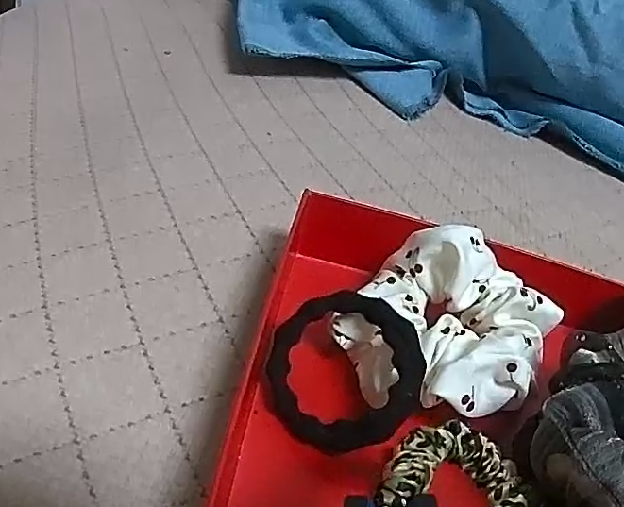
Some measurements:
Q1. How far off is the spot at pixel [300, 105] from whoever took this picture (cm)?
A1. 43.1 centimeters

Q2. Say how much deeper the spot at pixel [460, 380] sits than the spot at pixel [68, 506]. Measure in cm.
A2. 3.4 centimeters

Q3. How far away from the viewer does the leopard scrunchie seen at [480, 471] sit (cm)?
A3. 17.8 centimeters

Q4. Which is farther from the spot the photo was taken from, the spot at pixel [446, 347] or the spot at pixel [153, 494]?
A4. The spot at pixel [446, 347]

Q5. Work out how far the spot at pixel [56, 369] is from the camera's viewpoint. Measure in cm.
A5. 19.5 centimeters

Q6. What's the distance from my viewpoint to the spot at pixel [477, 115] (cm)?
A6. 50.7 centimeters

